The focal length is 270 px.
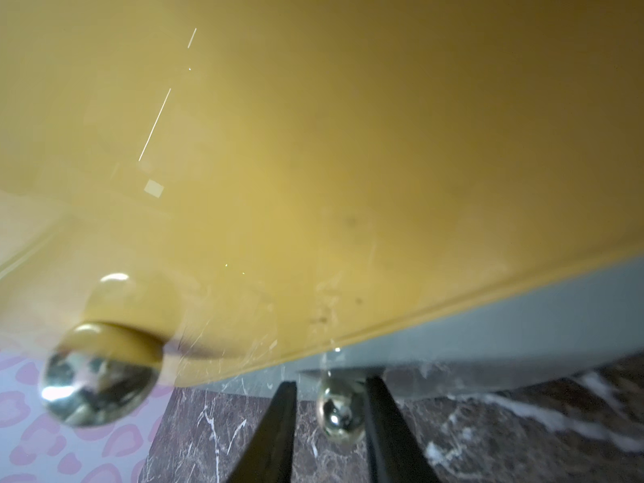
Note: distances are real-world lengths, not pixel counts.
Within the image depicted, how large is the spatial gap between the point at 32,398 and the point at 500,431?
0.734 metres

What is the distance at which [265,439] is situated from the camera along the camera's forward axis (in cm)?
6.6

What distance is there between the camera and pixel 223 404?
1.098ft

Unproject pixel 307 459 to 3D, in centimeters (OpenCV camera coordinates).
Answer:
(-1.0, 14.1, 18.7)

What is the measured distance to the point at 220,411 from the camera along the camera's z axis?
1.093 ft

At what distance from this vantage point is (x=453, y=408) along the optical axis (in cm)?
12.6

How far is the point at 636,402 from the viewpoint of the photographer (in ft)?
0.276

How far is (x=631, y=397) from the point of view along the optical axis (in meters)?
0.085

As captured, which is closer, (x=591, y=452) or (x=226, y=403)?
(x=591, y=452)

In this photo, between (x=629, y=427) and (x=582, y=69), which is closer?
(x=582, y=69)

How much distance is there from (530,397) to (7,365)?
0.752 metres

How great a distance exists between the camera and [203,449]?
1.085 ft

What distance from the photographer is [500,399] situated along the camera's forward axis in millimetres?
112

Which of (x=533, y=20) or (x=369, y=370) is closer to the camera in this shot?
(x=533, y=20)

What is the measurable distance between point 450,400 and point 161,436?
58.3 centimetres

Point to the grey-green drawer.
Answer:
[528,318]

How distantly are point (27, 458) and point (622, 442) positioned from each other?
31.31 inches

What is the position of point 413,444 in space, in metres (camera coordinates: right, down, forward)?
(0.022, 0.046, 0.065)
